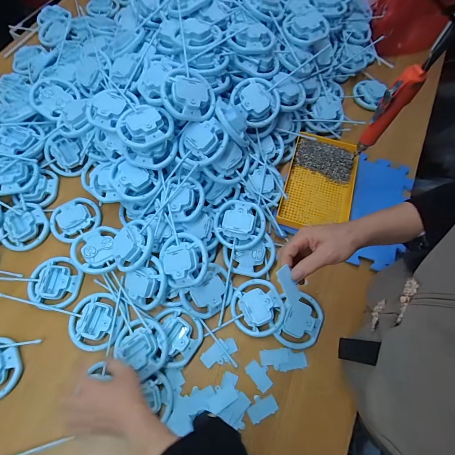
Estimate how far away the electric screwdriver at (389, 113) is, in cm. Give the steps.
Edge pixels: (425, 70), (355, 154)
Real size across the line of sight ≈ 20.4 cm
Size in the image = √((425 − 355)² + (154 − 70)²) = 109 px
Focal length ≈ 270 px
Distance from the camera = focal length × real size / size in the image = 270 × 20.4 / 109 = 50.5 cm
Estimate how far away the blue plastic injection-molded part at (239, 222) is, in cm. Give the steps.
Edge pixels: (213, 225), (266, 225)
Real size across the line of sight ≈ 10.5 cm
Size in the image = 266 − 213 = 53 px
Distance from the camera = focal length × real size / size in the image = 270 × 10.5 / 53 = 53.5 cm
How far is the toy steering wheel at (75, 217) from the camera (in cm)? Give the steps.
Edge pixels: (51, 233), (97, 205)
Real size across the line of sight ≈ 11.7 cm
Size in the image = √((97 − 51)² + (233 − 205)²) = 54 px
Distance from the camera = focal length × real size / size in the image = 270 × 11.7 / 54 = 58.5 cm
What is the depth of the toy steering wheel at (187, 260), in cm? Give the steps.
Edge pixels: (183, 232), (183, 288)
Real size across the line of sight ≈ 10.3 cm
Size in the image = 288 − 232 = 56 px
Distance from the camera = focal length × real size / size in the image = 270 × 10.3 / 56 = 49.7 cm
